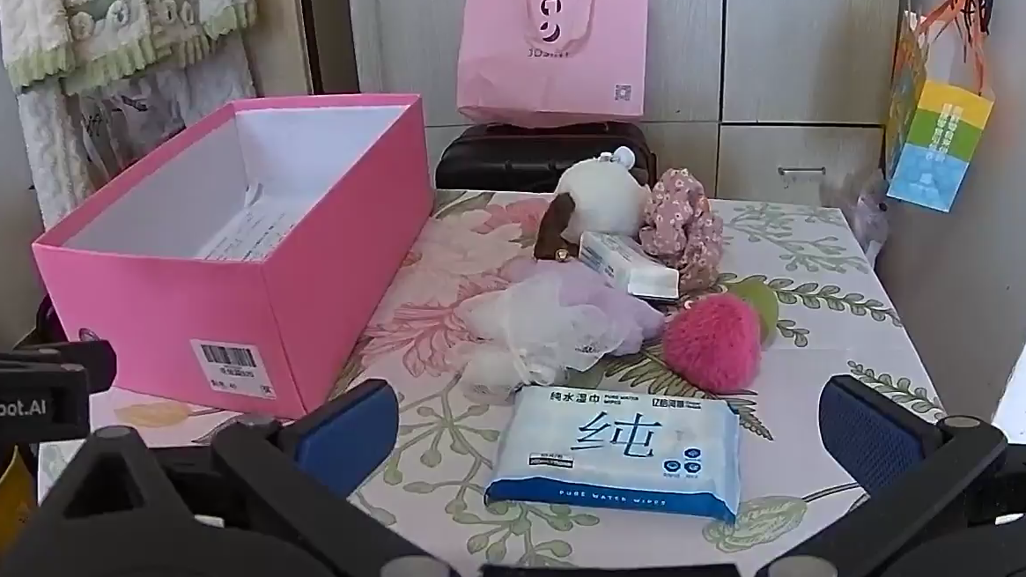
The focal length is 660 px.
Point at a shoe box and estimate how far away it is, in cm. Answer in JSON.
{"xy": [245, 264], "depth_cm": 29.4}
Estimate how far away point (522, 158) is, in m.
1.064
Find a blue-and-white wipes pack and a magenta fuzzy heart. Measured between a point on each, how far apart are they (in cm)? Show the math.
Blue-and-white wipes pack: pixel (615, 454), depth ≈ 31.0 cm
Magenta fuzzy heart: pixel (713, 341), depth ≈ 36.2 cm
Gap in the image plane ≈ 7.3 cm
Depth gap = 36.2 − 31.0 = 5.2 cm
Total distance = √(gap in the image plane² + depth gap²) = √(7.3² + 5.2²) = 9.0 cm
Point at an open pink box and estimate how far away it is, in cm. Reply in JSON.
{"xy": [245, 308], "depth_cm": 30.6}
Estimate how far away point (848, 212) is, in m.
1.253
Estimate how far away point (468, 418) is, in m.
0.360
